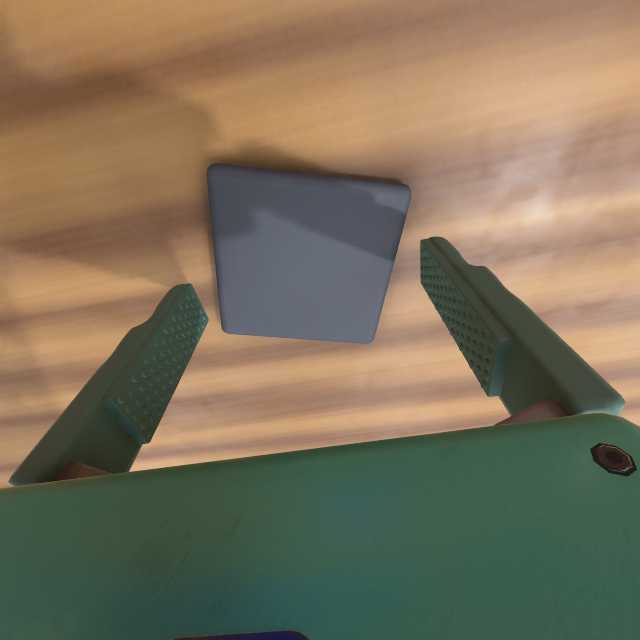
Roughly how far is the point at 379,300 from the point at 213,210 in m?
0.094

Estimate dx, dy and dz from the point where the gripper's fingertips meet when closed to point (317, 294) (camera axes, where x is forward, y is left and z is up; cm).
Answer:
(2.0, -0.5, -0.4)

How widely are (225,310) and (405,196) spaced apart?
10.8 centimetres

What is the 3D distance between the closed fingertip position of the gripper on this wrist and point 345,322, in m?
0.042

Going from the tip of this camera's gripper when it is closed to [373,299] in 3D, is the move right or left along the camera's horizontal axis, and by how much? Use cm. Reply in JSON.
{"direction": "right", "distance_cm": 3.5}

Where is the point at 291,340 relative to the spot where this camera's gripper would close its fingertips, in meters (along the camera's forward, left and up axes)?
(0.051, 0.012, -0.030)

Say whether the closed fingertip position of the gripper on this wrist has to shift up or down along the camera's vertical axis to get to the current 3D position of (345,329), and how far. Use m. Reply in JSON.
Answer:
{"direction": "down", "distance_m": 0.023}

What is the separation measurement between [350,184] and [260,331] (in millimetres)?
93

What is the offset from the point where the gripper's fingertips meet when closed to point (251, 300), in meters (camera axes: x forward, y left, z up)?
(0.022, 0.031, -0.007)

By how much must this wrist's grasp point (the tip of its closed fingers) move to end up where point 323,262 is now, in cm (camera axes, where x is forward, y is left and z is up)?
(1.0, -0.8, 1.1)

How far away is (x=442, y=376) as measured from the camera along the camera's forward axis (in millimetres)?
217

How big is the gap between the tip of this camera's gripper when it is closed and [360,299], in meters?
0.037

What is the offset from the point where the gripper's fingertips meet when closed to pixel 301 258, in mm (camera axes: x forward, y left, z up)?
(8, 3, 13)

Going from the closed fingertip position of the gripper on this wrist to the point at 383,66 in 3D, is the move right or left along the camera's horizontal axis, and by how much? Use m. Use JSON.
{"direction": "right", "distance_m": 0.031}

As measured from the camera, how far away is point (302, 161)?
0.451ft

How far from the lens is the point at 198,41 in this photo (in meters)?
0.114

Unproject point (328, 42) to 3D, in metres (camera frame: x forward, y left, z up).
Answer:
(0.115, -0.003, 0.103)

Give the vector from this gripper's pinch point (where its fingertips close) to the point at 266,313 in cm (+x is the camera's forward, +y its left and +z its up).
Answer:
(2.7, 2.3, -1.4)

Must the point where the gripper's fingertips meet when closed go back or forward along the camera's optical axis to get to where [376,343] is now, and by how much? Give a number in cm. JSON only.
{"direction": "forward", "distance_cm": 5.4}

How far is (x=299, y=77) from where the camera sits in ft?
0.395
